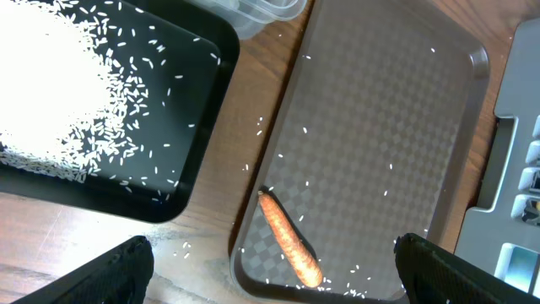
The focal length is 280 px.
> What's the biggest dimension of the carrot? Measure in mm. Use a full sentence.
The maximum extent of the carrot is roughly 127 mm.
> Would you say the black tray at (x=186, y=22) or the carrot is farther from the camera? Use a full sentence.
Comparing the carrot and the black tray at (x=186, y=22), the more distant object is the carrot.
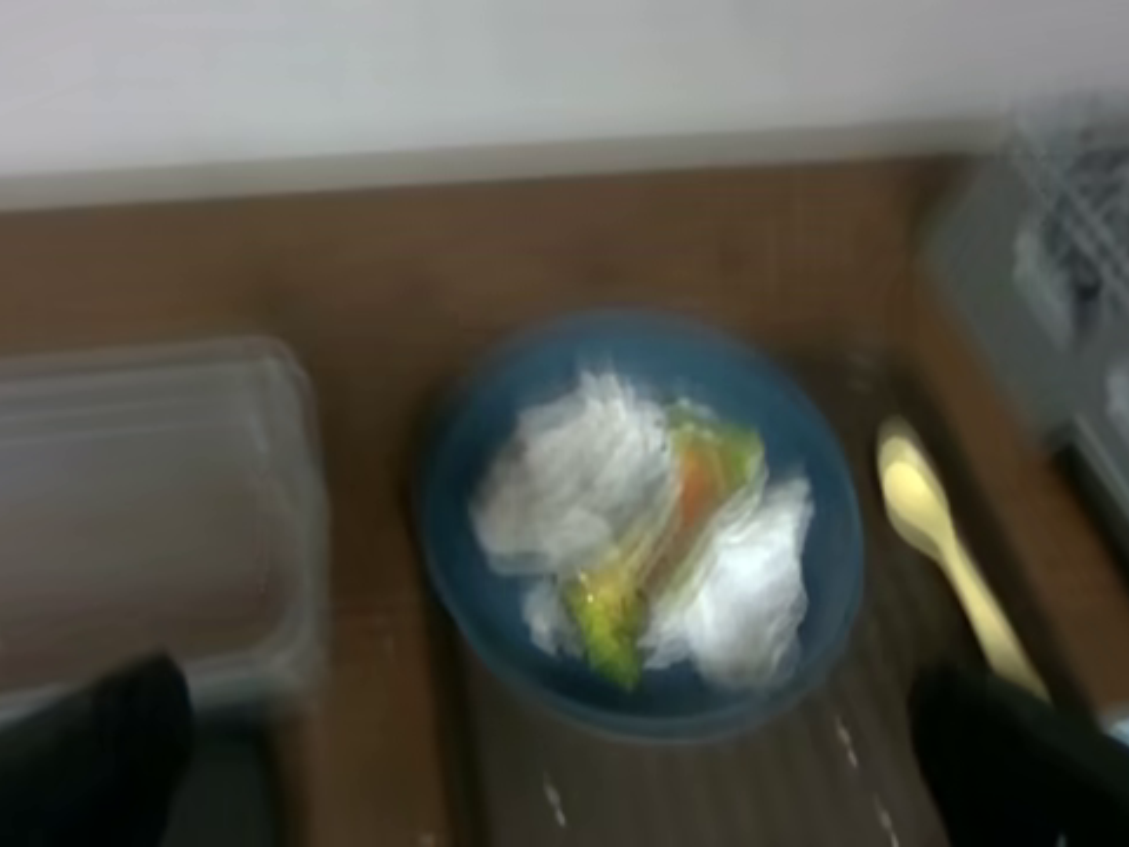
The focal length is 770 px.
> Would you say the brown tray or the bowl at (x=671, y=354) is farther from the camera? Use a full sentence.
Comparing the bowl at (x=671, y=354) and the brown tray, the more distant object is the bowl.
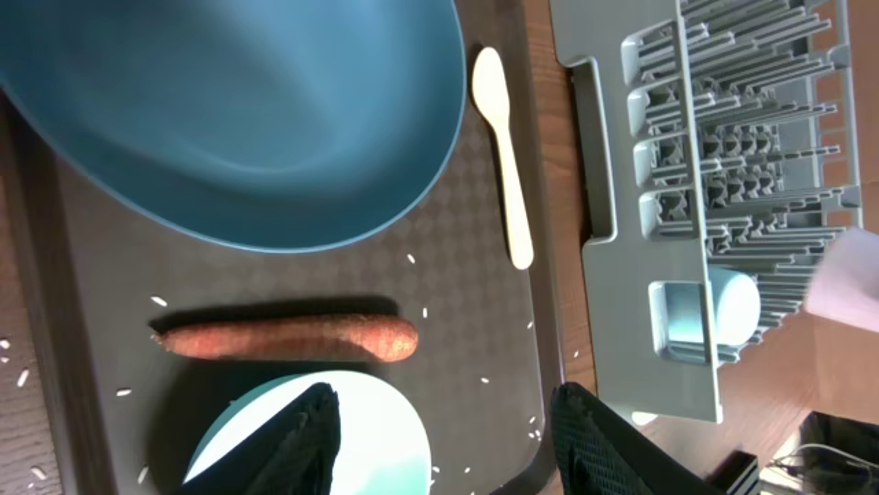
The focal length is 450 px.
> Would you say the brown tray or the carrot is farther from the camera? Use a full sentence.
Comparing the carrot and the brown tray, the more distant object is the carrot.
